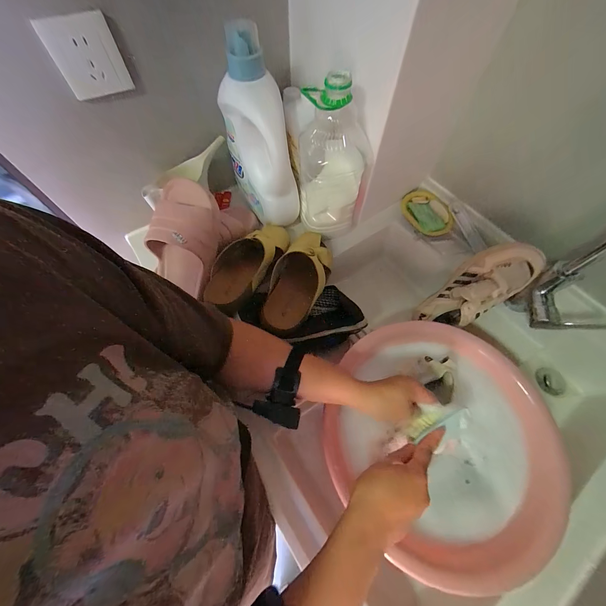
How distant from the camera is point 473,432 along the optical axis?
1.524ft

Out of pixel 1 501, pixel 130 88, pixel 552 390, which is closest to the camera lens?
pixel 1 501

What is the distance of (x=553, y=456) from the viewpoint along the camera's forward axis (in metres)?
0.406

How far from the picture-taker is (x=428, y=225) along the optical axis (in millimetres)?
613

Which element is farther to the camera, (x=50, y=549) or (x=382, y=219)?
(x=382, y=219)

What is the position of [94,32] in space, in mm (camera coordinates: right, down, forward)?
(-282, -366, 356)

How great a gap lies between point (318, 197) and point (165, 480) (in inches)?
19.34

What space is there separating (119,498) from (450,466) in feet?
1.601

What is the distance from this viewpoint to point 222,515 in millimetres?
219

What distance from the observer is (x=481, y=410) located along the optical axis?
1.542 ft

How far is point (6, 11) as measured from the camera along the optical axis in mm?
331

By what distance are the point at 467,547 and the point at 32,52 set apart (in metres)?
0.929

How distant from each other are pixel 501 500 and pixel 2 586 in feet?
1.830

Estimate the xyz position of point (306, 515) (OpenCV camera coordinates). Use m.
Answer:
(0.006, 0.310, 0.384)

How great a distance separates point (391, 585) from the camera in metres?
0.444

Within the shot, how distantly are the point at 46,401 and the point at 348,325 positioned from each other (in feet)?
1.410

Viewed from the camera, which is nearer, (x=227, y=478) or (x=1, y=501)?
(x=1, y=501)

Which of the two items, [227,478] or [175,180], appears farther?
[175,180]

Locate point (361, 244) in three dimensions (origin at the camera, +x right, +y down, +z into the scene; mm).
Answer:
(144, -146, 651)

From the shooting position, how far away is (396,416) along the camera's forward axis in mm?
367

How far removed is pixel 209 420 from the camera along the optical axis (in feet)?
0.790

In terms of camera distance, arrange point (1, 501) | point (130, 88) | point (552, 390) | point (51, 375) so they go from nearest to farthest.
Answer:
point (1, 501) → point (51, 375) → point (130, 88) → point (552, 390)

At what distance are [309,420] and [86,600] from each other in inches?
17.20
